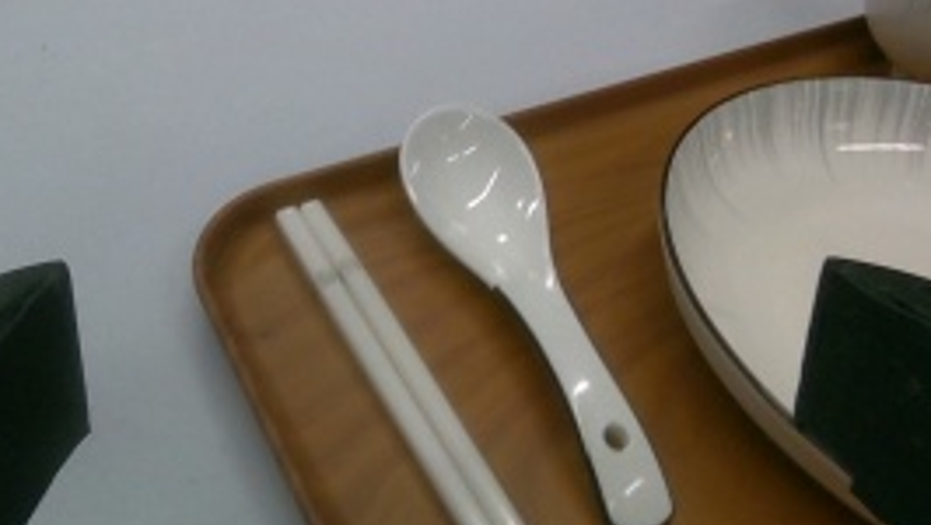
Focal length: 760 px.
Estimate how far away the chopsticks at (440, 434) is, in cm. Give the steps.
Actual span ≈ 1.3 cm
Endpoints: (413, 452), (460, 422)
Span in the image = √((460 - 413)² + (452 - 422)²) = 56 px
Distance from the camera = focal length · actual span / span in the image = 760 · 1.3 / 56 = 17.6 cm
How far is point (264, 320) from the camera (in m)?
0.20
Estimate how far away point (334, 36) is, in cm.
31.9
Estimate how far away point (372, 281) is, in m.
0.21
